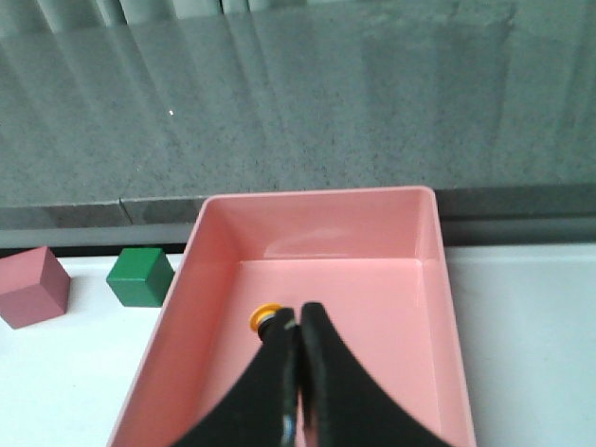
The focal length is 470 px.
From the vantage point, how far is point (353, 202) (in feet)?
1.59

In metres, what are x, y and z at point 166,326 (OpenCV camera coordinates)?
(-0.112, 0.087, 0.400)

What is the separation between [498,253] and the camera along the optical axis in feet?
1.73

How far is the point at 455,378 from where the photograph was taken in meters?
0.34

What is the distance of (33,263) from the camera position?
0.53 meters

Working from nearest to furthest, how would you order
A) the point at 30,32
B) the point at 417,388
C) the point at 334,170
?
the point at 417,388 → the point at 334,170 → the point at 30,32

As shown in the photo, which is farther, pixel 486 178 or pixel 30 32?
pixel 30 32

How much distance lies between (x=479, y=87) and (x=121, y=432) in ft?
1.86

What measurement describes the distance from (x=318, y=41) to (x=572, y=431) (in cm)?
67.9

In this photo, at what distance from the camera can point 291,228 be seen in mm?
521

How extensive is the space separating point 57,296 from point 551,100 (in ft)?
2.07

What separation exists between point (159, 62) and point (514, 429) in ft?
2.52

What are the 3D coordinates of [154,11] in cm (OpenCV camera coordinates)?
(-32.2, -47.7, 104.9)

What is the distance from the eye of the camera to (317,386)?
8.0 cm

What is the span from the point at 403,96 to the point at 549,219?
0.805 feet

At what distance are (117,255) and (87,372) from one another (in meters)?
0.17

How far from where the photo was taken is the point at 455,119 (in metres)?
0.57

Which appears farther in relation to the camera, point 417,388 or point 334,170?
point 334,170

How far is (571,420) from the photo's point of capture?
389 mm

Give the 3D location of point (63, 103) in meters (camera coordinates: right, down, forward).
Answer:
(-0.377, -0.193, 0.751)

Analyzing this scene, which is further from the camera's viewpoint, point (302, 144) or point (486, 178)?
point (302, 144)

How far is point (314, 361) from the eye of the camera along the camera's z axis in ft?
0.29

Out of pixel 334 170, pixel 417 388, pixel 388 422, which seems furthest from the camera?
pixel 334 170
